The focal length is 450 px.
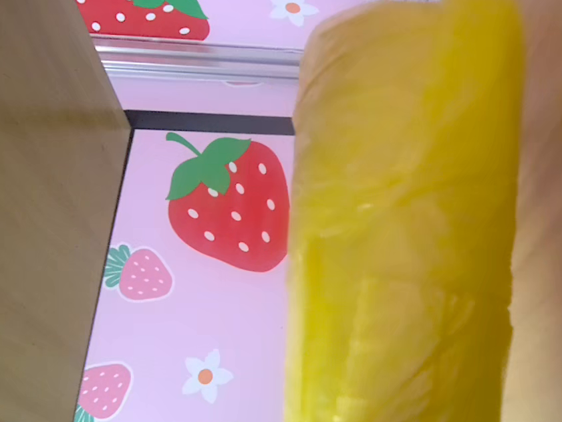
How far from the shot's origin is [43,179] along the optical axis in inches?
7.10

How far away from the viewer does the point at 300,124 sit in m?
0.086

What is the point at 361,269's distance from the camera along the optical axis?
0.237 ft

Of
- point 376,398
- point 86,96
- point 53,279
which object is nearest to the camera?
point 376,398

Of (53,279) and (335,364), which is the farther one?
(53,279)

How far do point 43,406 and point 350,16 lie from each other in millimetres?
158

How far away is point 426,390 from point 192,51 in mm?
686

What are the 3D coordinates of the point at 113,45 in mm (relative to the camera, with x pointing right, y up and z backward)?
(-216, 205, -705)

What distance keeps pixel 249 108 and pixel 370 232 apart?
2.124 feet

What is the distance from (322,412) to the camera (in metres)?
0.071

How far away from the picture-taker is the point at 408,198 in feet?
0.236

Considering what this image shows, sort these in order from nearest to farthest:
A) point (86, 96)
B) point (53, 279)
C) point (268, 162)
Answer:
point (53, 279) < point (86, 96) < point (268, 162)

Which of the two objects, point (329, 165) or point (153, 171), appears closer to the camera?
point (329, 165)

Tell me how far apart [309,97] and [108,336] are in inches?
24.45

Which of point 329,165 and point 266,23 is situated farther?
point 266,23

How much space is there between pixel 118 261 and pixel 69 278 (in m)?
0.487

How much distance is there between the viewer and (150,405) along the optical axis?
2.014 feet

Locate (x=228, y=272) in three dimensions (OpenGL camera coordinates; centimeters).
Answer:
(-6.5, -8.2, -64.9)

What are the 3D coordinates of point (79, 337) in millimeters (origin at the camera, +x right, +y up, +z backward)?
(-76, -48, -196)

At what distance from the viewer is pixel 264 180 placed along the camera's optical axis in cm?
67.7

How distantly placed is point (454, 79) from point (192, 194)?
621 mm

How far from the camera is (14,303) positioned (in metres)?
0.159

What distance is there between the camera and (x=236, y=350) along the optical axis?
62.3 centimetres
